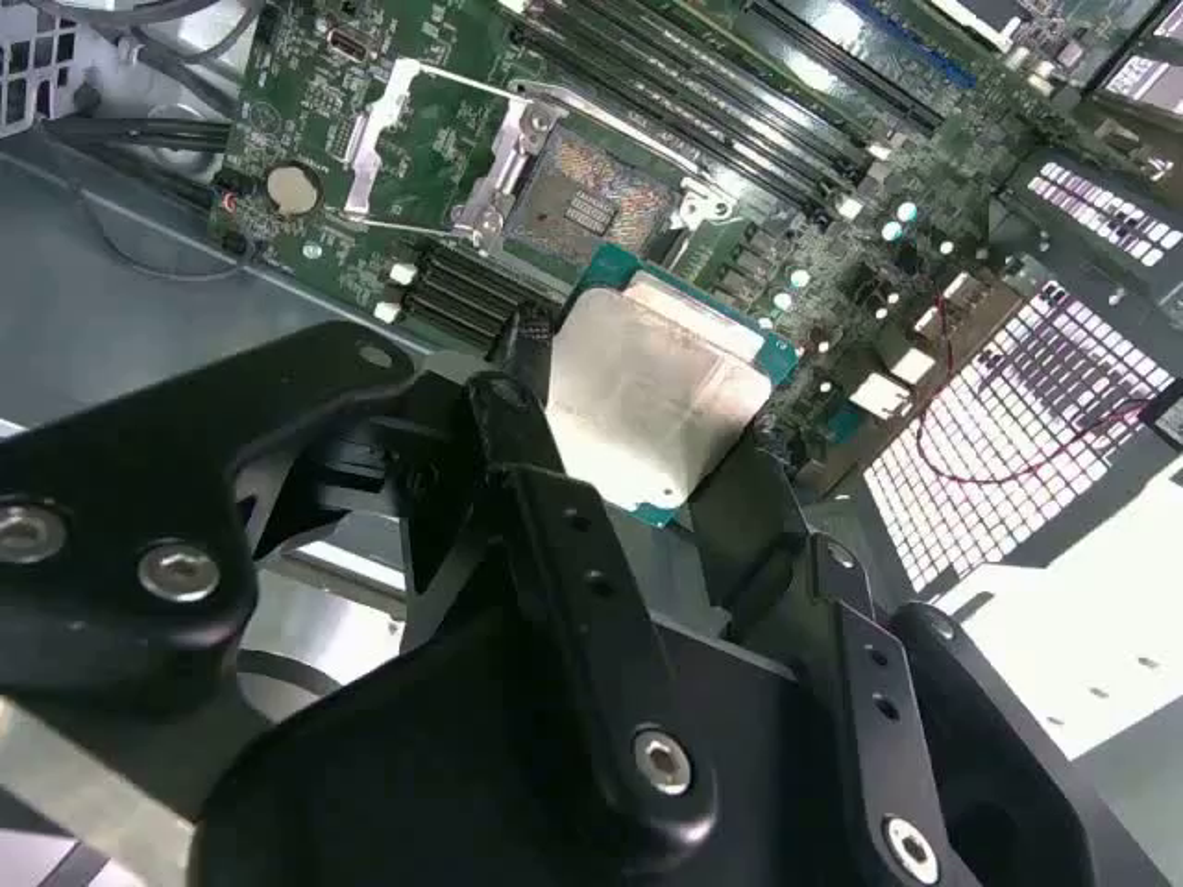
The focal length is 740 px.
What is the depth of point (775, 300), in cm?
32.1
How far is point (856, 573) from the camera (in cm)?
11.5
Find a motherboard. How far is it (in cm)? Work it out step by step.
Pixel: (437, 157)
Edges: (211, 223), (987, 223)
Size in the image = 987 - 211 = 776 px
Physical size ≈ 33.1 cm
Depth = focal length × physical size / size in the image = 740 × 33.1 / 776 = 31.6 cm
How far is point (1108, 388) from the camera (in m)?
0.239
